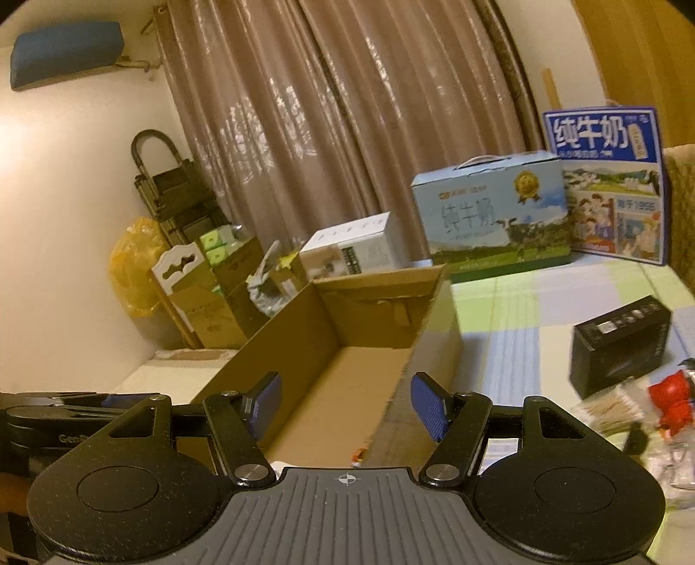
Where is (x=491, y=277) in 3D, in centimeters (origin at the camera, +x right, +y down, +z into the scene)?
(26.8, -4.3, 56.5)

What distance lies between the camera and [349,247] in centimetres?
61.0

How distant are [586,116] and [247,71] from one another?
1657mm

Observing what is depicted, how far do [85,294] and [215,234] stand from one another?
746 mm

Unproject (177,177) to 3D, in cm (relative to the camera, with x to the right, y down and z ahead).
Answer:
(-105.6, -76.6, 170.0)

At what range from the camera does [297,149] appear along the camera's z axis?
1.531m

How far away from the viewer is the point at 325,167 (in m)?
1.543

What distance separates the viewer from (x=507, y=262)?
541 mm

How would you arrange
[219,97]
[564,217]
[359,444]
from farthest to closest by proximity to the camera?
[219,97] > [564,217] > [359,444]

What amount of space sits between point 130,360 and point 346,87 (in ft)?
5.645

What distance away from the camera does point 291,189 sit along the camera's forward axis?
65.65 inches

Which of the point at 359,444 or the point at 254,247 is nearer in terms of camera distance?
the point at 359,444

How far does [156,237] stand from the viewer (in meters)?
1.398

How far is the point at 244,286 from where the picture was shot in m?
1.301

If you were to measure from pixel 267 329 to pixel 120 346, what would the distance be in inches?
56.68

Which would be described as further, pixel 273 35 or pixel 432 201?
pixel 273 35

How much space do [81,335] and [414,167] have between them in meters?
1.784

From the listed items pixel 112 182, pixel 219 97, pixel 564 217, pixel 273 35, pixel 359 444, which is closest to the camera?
pixel 359 444

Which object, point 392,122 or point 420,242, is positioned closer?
point 392,122

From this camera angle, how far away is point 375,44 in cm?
111.0

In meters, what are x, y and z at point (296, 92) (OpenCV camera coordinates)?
(-0.256, -1.038, 1.359)

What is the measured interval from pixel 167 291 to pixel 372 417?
4.198 feet

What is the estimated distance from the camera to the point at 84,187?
3.843 ft
